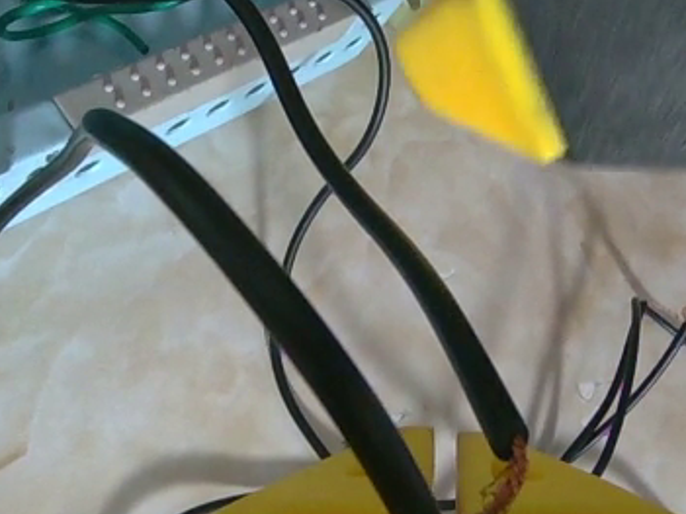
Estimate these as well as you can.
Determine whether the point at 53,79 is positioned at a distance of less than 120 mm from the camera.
No
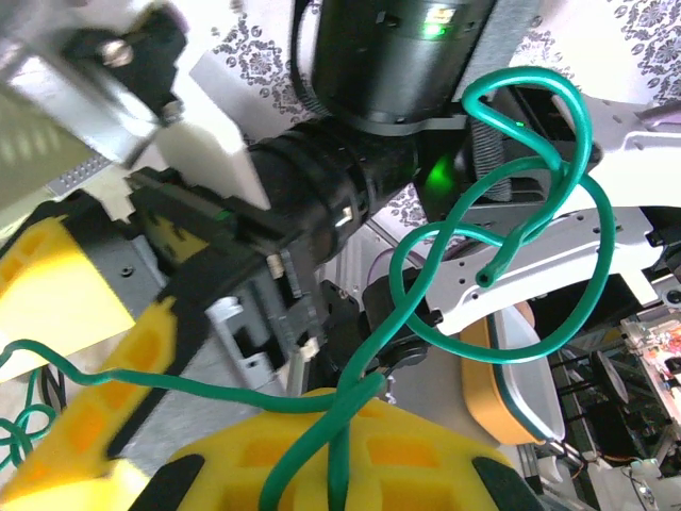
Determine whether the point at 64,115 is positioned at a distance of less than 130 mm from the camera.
Yes
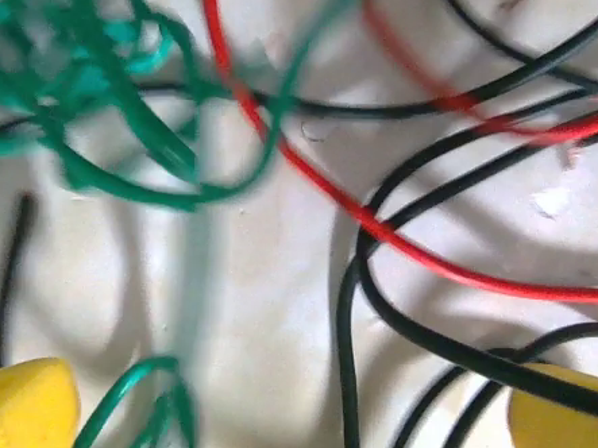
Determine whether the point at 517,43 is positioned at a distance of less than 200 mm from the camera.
Yes
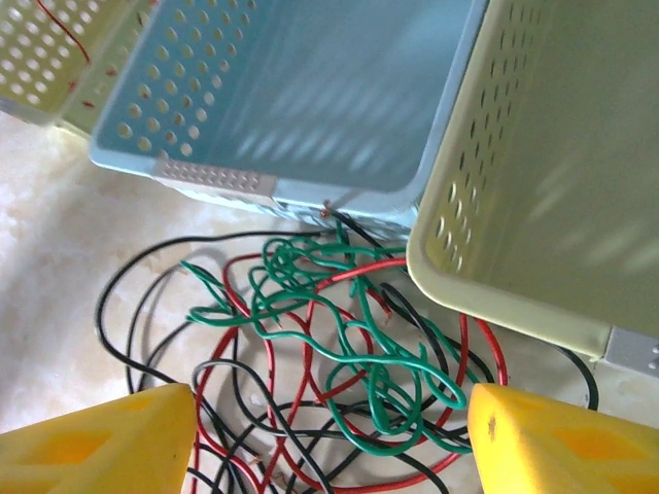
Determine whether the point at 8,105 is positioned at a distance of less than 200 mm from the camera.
No
